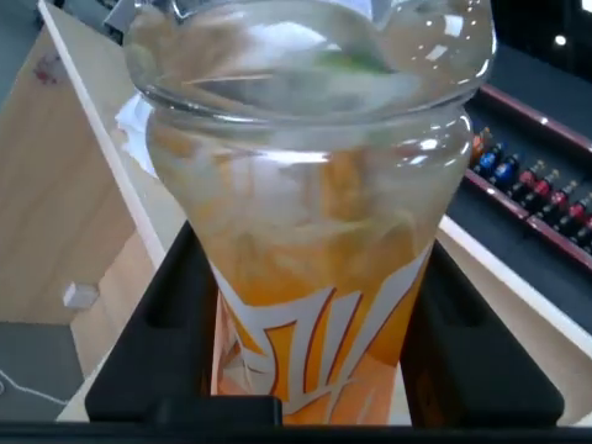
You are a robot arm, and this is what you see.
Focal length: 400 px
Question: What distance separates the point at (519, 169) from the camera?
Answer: The depth is 207.5 centimetres.

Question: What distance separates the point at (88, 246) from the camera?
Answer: The depth is 122.5 centimetres.

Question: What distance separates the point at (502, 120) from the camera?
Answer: The depth is 223.3 centimetres.

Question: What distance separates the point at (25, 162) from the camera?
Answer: The depth is 98.6 centimetres.

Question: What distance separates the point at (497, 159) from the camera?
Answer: The depth is 213.9 centimetres.

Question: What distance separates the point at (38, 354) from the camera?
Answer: The depth is 126.4 centimetres.

